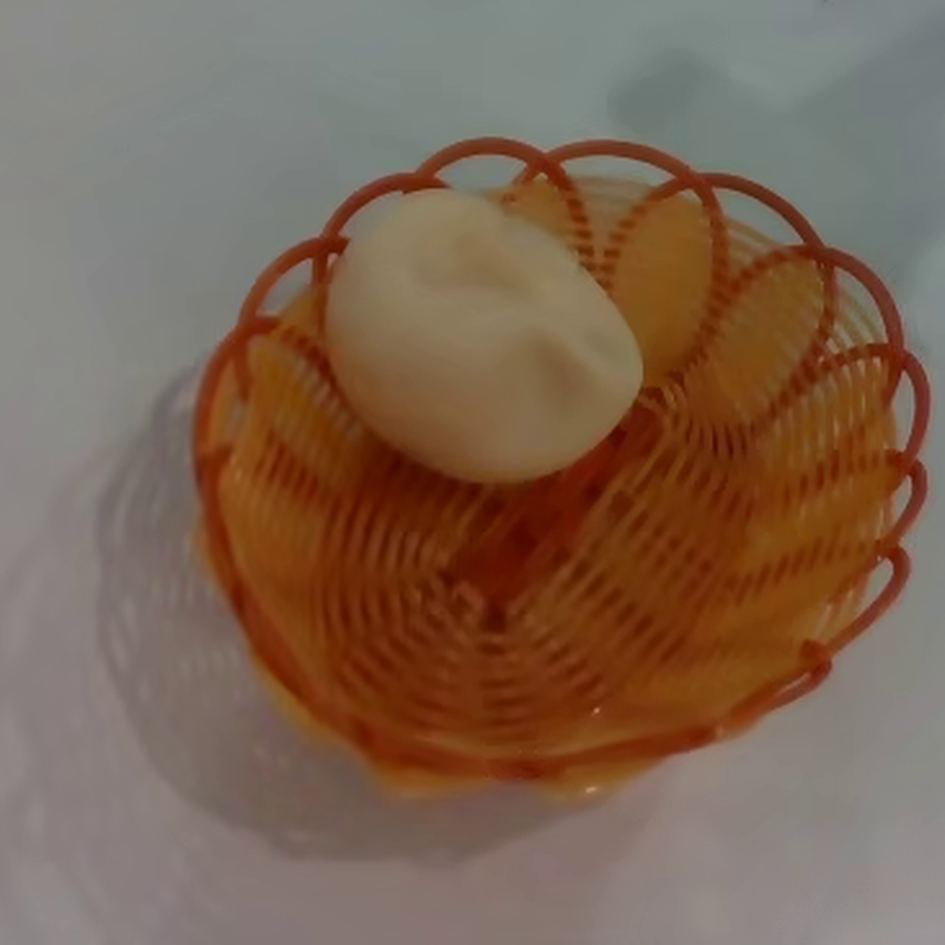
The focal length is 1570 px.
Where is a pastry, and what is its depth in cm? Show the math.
Location: (484, 342)
Endpoints: (337, 257), (616, 425)
Apparent size = √((616 - 337)² + (425 - 257)²) = 326 px
True size ≈ 6.7 cm
Distance = focal length × true size / apparent size = 1570 × 6.7 / 326 = 32.3 cm
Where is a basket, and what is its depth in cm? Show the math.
Location: (853, 481)
Endpoints: (194, 457), (922, 469)
Apparent size = √((922 - 194)² + (469 - 457)²) = 728 px
True size ≈ 14.9 cm
Distance = focal length × true size / apparent size = 1570 × 14.9 / 728 = 32.1 cm
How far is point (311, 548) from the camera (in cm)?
31.4
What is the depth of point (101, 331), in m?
0.349
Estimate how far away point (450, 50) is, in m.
0.457
